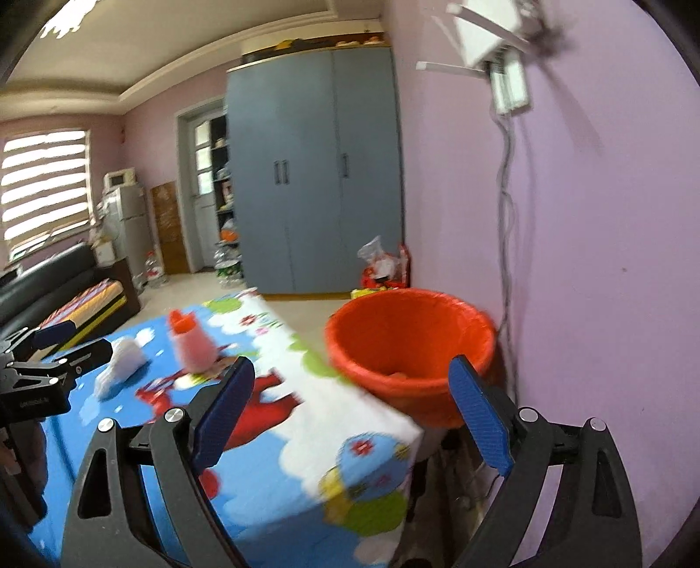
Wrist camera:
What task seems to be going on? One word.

Tidying

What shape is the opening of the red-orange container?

The opening of the container is round.

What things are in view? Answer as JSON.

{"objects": ["table with a patterned cloth", "pink and orange item", "crumpled white item", "round container", "wardrobe", "refrigerator", "sofa", "window blind", "door", "wall-mounted box", "cables", "gripper jaws"]}

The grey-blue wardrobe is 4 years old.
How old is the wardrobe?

The wardrobe is 4 years old.

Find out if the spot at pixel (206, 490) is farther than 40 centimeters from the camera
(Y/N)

N

